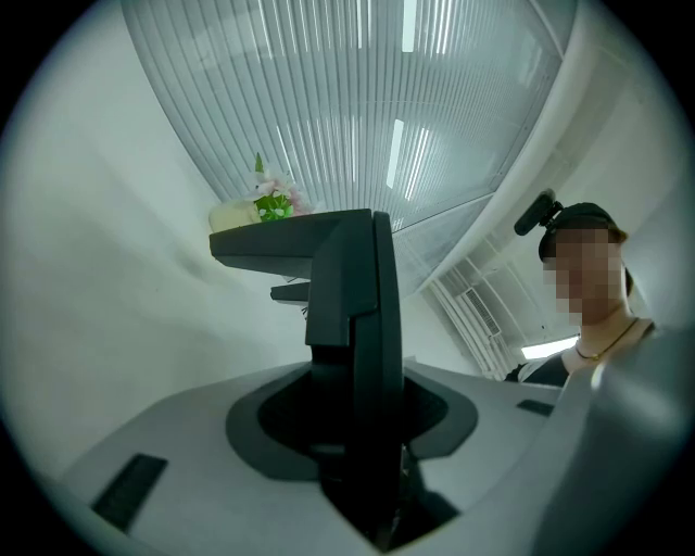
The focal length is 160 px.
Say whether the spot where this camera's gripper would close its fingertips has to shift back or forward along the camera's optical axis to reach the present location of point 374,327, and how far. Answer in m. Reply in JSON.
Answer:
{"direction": "back", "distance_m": 0.029}

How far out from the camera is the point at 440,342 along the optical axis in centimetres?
248.0

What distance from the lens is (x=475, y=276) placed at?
7.690 feet

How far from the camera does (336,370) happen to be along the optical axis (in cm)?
8.1

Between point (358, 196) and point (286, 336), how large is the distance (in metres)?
0.466

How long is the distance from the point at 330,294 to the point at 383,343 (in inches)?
1.49

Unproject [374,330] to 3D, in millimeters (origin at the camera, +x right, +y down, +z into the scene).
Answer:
(14, 27, 80)

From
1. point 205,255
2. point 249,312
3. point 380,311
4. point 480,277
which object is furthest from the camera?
point 480,277

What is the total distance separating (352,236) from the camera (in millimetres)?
95

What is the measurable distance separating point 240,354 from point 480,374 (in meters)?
3.723

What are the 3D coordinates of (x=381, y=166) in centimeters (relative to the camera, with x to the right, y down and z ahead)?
(10.7, -34.2, 44.0)

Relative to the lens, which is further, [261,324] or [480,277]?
[480,277]

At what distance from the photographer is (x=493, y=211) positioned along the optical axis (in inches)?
48.66

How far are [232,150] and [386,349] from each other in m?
0.407

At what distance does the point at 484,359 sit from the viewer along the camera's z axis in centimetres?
207.2

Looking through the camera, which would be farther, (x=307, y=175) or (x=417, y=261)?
(x=417, y=261)

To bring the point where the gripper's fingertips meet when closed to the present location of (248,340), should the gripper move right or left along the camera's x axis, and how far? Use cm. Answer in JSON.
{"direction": "left", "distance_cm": 13.8}

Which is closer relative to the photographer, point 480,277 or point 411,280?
point 411,280

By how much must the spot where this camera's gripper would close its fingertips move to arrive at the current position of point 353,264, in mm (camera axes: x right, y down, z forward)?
(-4, -61, -19)

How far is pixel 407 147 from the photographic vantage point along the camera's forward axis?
0.406 metres

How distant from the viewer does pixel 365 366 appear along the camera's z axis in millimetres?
76

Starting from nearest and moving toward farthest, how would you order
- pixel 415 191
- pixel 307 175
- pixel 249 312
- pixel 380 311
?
1. pixel 380 311
2. pixel 249 312
3. pixel 307 175
4. pixel 415 191

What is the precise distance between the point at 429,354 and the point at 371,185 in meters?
2.780

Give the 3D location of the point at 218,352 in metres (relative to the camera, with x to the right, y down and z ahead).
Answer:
(-0.123, 0.072, 0.127)

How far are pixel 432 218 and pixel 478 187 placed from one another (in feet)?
1.515

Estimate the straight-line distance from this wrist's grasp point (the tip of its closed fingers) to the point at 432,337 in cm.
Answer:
296.2

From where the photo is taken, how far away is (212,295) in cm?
15.7
